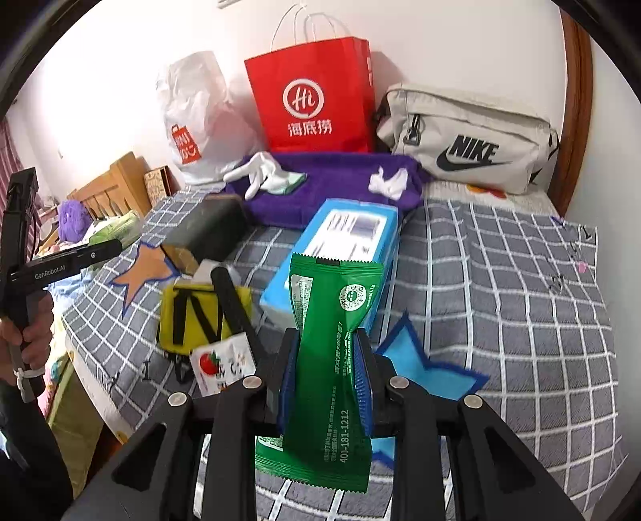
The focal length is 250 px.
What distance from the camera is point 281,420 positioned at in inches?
2.50

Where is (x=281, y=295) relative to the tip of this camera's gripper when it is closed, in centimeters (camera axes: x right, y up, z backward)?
(-3.9, 1.7, -7.6)

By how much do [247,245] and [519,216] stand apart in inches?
17.57

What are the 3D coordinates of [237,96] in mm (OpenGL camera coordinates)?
(-236, 473, -505)

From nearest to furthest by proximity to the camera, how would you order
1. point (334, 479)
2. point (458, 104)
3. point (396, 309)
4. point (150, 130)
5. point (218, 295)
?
1. point (334, 479)
2. point (218, 295)
3. point (396, 309)
4. point (458, 104)
5. point (150, 130)

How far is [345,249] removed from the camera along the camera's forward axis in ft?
0.749

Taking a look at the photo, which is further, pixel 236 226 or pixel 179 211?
pixel 179 211

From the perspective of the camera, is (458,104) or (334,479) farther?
(458,104)

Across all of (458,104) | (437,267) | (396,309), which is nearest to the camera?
(396,309)

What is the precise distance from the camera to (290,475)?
7.2cm

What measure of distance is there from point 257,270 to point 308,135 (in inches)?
12.49

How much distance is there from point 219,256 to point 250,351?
176 mm

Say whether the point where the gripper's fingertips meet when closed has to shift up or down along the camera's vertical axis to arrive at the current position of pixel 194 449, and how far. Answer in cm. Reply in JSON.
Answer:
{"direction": "down", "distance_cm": 1.7}

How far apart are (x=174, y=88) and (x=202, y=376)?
0.542m

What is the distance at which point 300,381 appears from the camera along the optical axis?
96mm

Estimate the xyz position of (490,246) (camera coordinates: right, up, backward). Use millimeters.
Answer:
(227, 37, -282)

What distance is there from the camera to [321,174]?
46.0 cm

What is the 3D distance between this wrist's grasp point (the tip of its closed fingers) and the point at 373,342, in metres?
0.106

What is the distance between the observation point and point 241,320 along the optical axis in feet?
0.688

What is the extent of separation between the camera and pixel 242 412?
60mm

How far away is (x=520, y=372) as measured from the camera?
166 mm

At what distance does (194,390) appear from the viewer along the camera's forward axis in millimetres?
208

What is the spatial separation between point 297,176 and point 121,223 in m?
0.331

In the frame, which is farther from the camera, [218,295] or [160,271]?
[160,271]

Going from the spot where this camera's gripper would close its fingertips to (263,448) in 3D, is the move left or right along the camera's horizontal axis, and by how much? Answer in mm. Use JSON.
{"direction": "left", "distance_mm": 26}

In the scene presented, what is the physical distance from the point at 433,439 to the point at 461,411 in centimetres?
1.6

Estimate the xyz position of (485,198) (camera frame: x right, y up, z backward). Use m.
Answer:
(0.284, 0.132, -0.356)
